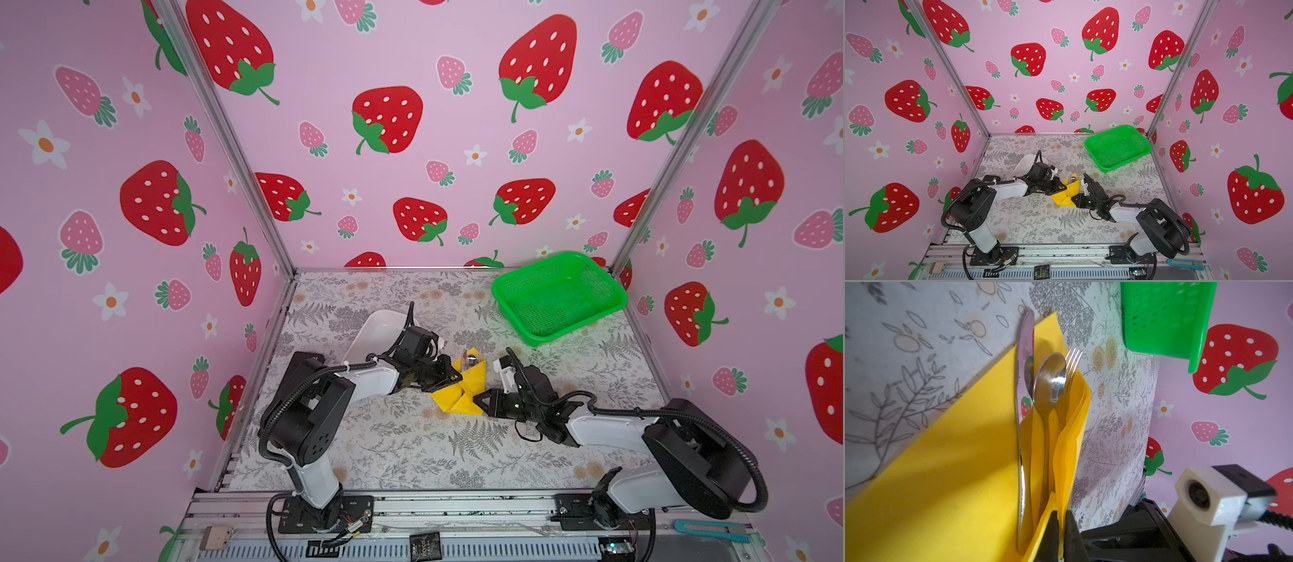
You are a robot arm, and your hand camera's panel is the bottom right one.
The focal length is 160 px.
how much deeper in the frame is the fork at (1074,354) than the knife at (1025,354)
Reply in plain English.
By about 0.043 m.
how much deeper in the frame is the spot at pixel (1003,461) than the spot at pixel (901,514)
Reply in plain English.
By about 0.040 m.
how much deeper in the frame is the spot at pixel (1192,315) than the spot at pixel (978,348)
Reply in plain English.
By about 0.081 m.
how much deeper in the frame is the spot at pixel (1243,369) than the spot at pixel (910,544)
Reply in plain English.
By about 0.352 m.
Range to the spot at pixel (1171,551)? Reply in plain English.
Its depth is about 0.138 m.
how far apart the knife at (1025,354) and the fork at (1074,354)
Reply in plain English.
approx 0.061 m
